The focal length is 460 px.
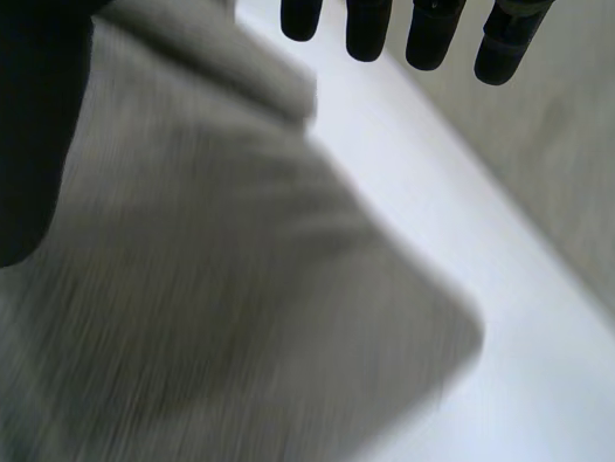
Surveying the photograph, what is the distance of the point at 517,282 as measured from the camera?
426mm

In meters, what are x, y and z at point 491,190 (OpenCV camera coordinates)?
(0.226, -0.051, 0.580)

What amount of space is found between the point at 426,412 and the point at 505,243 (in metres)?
0.295

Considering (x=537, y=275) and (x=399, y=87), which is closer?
(x=537, y=275)

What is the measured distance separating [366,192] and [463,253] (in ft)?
0.347

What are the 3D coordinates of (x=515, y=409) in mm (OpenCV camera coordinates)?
(125, 108, 284)

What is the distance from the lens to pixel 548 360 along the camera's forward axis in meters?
0.361

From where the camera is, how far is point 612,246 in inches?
22.07

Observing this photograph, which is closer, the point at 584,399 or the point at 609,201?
the point at 584,399

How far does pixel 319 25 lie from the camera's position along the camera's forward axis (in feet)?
1.821

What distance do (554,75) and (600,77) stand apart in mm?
49

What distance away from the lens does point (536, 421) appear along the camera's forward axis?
0.957 ft

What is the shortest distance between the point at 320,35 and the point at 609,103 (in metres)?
0.346

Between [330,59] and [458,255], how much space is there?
0.253 m

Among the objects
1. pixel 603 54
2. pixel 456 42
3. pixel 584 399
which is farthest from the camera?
pixel 456 42

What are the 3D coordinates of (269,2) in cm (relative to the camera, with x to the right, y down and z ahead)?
(-4.1, -24.2, 48.3)

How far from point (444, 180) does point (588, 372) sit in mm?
211

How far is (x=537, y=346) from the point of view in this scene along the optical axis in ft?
1.198

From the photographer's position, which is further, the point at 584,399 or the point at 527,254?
the point at 527,254

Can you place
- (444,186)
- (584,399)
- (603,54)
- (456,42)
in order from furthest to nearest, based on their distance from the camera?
1. (456,42)
2. (603,54)
3. (444,186)
4. (584,399)

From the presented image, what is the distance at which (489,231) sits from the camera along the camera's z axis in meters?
0.468

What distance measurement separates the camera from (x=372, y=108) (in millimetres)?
477

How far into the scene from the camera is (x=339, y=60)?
512 mm
